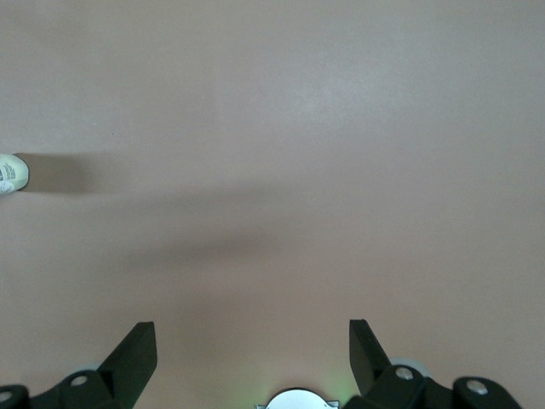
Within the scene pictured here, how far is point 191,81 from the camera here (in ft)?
1.92

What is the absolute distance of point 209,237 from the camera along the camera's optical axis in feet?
2.14

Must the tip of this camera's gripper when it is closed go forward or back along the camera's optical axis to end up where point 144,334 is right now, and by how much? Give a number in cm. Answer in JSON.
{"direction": "back", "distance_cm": 2.6}

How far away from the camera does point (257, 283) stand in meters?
0.67

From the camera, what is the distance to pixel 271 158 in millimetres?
613

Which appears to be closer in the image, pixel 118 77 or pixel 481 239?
pixel 118 77

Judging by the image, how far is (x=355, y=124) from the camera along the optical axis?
1.952 ft

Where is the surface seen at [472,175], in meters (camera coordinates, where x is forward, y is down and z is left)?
(0.609, -0.057, -0.368)

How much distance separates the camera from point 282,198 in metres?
0.63

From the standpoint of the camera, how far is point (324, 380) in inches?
28.37

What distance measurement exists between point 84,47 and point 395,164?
59.6 centimetres

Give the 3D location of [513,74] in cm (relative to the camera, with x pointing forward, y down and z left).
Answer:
(56.7, -22.8, -41.6)

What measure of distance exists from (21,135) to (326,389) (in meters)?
0.81

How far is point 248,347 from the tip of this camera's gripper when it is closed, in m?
0.60

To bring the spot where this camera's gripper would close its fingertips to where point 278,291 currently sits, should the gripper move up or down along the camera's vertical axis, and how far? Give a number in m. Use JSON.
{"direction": "down", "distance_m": 0.116}

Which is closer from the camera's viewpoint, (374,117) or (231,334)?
(374,117)

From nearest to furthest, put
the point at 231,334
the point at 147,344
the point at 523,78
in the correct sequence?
the point at 147,344 → the point at 523,78 → the point at 231,334

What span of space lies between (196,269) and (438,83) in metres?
0.57

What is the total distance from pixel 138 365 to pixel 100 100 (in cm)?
59.3

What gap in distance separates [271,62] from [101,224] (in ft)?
1.48

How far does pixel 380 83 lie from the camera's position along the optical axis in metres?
0.58

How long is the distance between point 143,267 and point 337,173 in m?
0.43

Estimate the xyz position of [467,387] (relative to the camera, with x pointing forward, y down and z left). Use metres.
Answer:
(0.095, 0.053, -0.056)

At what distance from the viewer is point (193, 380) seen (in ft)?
2.40

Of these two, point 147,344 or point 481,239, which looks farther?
point 481,239

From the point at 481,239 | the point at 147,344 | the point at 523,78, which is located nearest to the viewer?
the point at 147,344

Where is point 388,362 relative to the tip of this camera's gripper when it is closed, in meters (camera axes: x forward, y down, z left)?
(-0.045, -0.003, -0.052)
